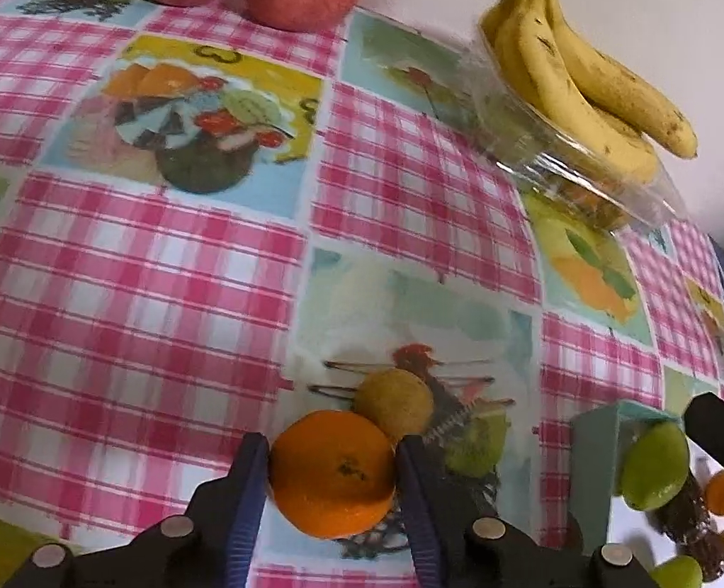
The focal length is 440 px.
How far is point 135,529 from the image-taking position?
4.12 inches

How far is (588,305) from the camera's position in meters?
0.23

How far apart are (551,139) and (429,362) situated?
0.14 m

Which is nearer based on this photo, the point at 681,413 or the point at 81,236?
the point at 81,236

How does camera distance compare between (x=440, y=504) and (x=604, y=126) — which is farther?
(x=604, y=126)

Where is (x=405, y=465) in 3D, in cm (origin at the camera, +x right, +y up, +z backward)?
(1.1, -4.2, -10.0)

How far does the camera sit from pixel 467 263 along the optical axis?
0.20 meters

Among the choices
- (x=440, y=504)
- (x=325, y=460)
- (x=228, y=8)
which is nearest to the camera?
(x=440, y=504)

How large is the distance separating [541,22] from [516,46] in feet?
0.08

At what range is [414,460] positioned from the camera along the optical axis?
97 mm

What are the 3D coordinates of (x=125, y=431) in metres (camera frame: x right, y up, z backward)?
(-0.074, -0.043, -0.117)

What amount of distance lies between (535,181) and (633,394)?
0.14 m

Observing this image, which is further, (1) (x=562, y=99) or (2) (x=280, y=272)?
(1) (x=562, y=99)

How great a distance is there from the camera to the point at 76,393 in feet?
0.38

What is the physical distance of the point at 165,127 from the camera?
170 millimetres

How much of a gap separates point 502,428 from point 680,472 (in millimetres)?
110

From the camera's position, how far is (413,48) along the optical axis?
303 millimetres

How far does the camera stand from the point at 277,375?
0.15m

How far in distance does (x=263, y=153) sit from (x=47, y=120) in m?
0.10

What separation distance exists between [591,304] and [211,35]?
0.28 metres

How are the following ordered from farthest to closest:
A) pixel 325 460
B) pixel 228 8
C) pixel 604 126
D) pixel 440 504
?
pixel 228 8 → pixel 604 126 → pixel 325 460 → pixel 440 504

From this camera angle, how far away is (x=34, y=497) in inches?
3.70

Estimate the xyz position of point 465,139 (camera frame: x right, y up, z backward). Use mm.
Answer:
(69, 102, -267)
